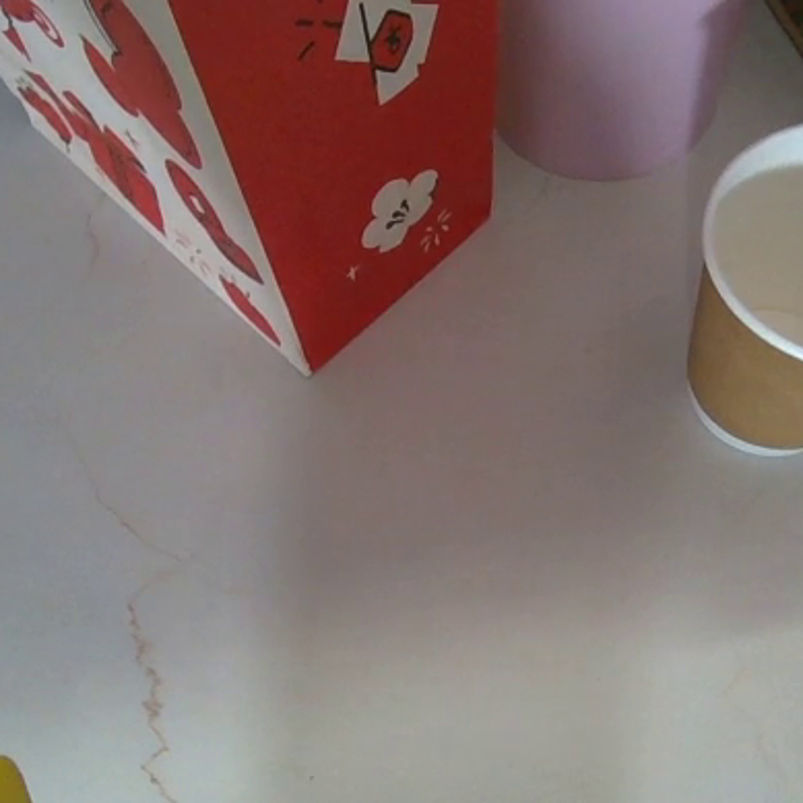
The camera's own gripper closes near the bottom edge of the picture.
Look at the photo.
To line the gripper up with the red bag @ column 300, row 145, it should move 1.5in left and 2.4in up.
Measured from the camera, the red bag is 9.2in away.
